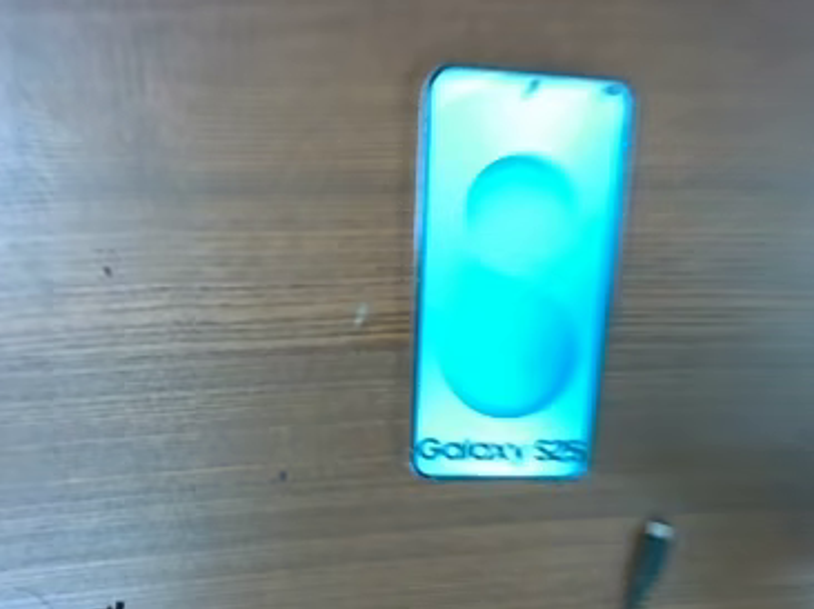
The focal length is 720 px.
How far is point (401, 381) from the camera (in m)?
0.270
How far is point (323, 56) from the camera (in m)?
0.233
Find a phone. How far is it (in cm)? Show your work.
Pixel: (521, 165)
Opposite edges: (501, 477), (530, 74)
Size in the image = sqrt((530 - 501)**2 + (477 - 74)**2) = 404 px
Physical size ~ 14.4 cm
Depth = focal length * physical size / size in the image = 720 * 14.4 / 404 = 25.7 cm
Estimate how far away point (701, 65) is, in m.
0.251
